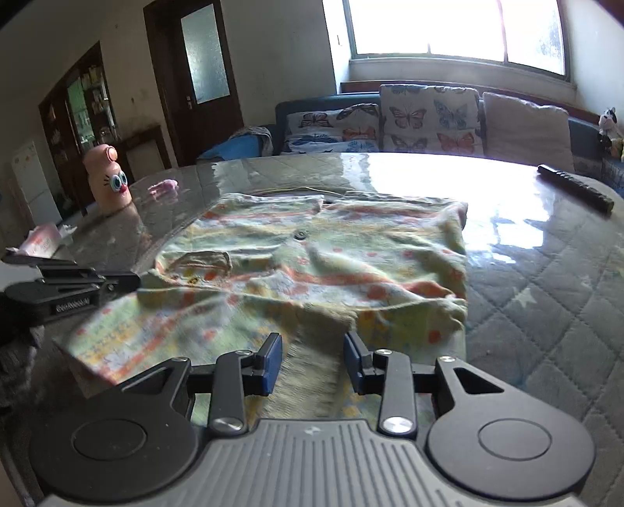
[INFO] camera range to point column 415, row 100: 1.378 meters
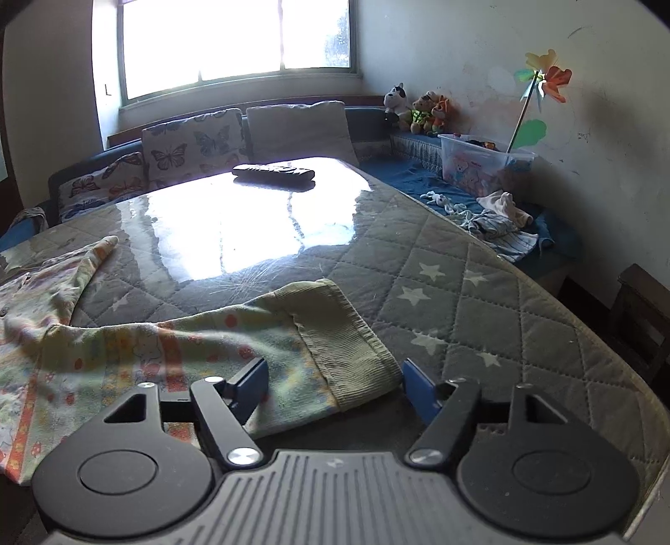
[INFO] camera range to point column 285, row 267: 0.261 meters
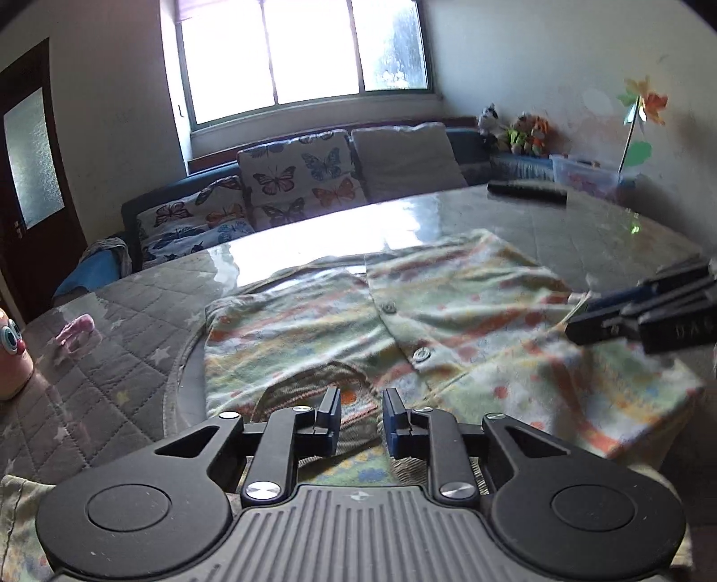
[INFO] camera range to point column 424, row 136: 1.712 meters
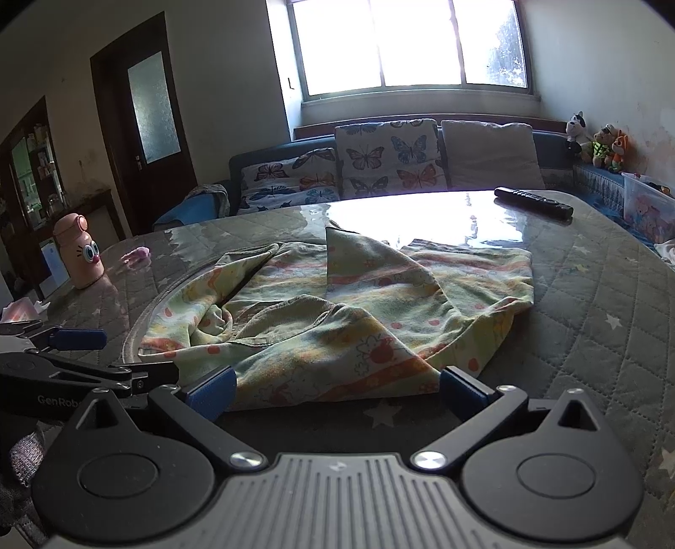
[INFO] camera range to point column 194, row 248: 0.539 meters
